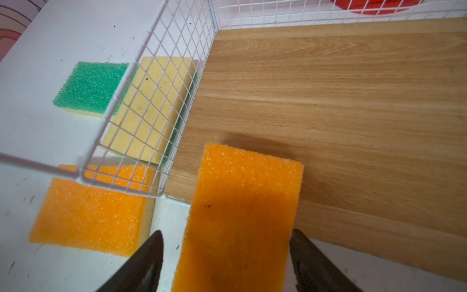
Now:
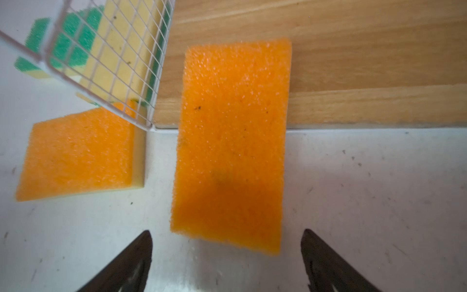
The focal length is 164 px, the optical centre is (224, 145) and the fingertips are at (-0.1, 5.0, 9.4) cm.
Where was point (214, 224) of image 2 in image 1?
out of view
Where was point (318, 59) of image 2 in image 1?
[329, 169]
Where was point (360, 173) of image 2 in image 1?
out of view
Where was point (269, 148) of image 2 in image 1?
[269, 268]
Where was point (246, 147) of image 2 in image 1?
[247, 260]
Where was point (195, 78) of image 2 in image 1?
[210, 175]
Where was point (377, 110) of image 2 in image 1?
[383, 243]
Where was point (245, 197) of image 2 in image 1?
out of view
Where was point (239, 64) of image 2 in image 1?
[253, 175]
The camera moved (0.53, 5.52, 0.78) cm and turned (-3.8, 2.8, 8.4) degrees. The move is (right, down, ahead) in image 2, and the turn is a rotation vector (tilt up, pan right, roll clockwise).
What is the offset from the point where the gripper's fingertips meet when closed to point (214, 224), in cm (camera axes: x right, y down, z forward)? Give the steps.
Match in image 1: out of view, so can't triangulate
Estimated depth ≈ 9.7 cm
Right of the camera ≈ -0.5 cm
Down from the camera ≈ 4.4 cm
Offset = (right, down, depth) − fingertips = (-0.5, 4.4, 9.7) − (-0.1, 5.0, 9.4) = (-0.4, -0.6, 0.3) cm
Between the fingers? maybe
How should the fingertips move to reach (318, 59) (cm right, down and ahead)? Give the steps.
Match in image 1: (329, 169)
Lens distortion: small
Corrected for the turn = (329, 169) rotated by (3.8, -2.8, -8.4) degrees = (319, 143)
Parallax in y = 143 − 59 = 84 px
Pixels from centre = 143 − 145 = -2 px
Depth = (focal length × move down − pixels from centre × move ahead) ÷ parallax = (164 × 5.52 − (-2) × 0.78) ÷ 84 = (905.28 − (-1.56)) ÷ 84 = 906.84 ÷ 84 = 10.8 cm
Right of the camera ≈ 6.3 cm
Down from the camera ≈ -5.4 cm
Offset = (right, down, depth) − fingertips = (6.3, -5.4, 10.8) − (-0.1, 5.0, 9.4) = (6.4, -10.4, 1.4) cm
Between the fingers? no
